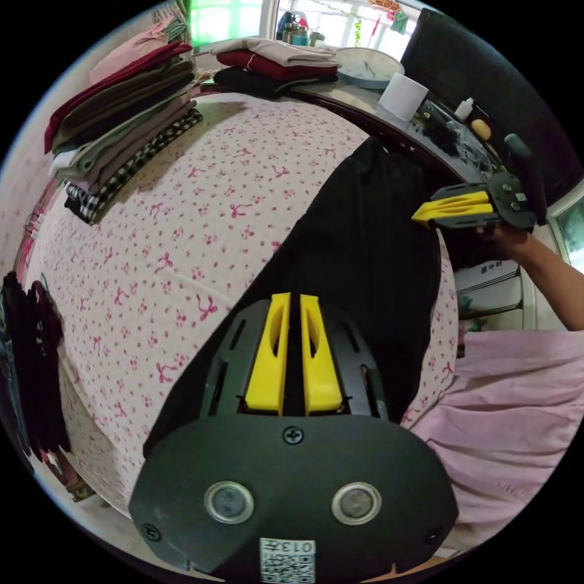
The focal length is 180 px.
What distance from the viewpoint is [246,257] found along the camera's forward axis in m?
0.251

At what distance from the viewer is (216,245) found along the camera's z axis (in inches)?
9.89

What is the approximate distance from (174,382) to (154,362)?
43 millimetres

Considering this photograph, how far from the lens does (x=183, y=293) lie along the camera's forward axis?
23.1cm

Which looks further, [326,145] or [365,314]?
[326,145]

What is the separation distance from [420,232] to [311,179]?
0.231m

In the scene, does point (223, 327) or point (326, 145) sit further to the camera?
point (326, 145)

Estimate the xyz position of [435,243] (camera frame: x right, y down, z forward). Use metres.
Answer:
(0.289, -0.101, 0.282)

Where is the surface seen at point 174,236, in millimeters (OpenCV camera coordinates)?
(-194, -93, 250)

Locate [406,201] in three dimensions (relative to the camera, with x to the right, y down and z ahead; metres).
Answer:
(0.231, -0.186, 0.289)

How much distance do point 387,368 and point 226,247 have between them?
292 mm

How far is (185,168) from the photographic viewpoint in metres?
0.288

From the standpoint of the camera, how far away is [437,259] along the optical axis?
27.4 cm

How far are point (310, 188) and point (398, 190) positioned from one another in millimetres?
185

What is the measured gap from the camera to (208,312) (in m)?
0.228

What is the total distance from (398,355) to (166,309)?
0.347 metres

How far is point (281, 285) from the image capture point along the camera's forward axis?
23.3 cm

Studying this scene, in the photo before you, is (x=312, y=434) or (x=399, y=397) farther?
(x=399, y=397)

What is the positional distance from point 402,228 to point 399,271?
0.090m

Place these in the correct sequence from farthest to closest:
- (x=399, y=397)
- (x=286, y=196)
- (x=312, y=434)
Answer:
(x=286, y=196) → (x=399, y=397) → (x=312, y=434)

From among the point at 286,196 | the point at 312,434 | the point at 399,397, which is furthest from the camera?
the point at 286,196

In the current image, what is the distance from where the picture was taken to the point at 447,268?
28.0 centimetres

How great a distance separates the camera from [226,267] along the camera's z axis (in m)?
0.245
